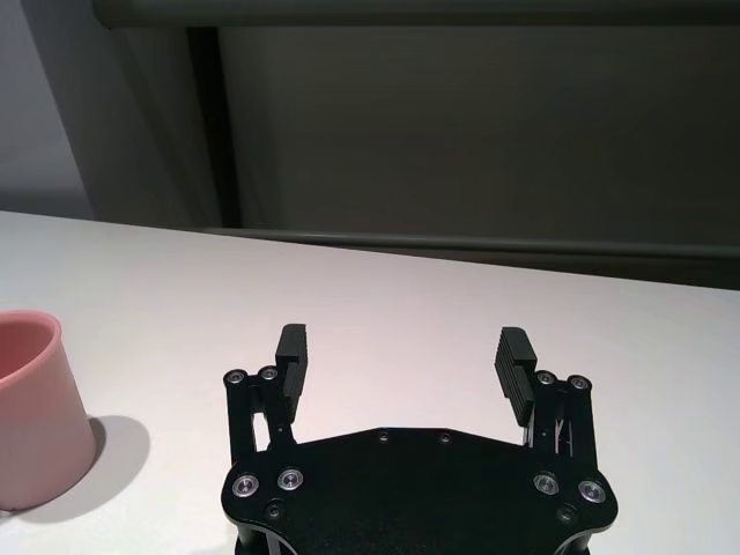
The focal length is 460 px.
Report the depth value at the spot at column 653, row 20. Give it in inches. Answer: around 21.4 inches
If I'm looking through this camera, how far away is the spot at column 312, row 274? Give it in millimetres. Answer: around 431 millimetres
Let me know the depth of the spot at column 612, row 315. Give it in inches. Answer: around 14.6 inches
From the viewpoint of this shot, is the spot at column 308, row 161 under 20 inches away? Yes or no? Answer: no
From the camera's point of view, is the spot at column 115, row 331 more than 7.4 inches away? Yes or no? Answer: yes
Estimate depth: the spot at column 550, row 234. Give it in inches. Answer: around 36.1 inches
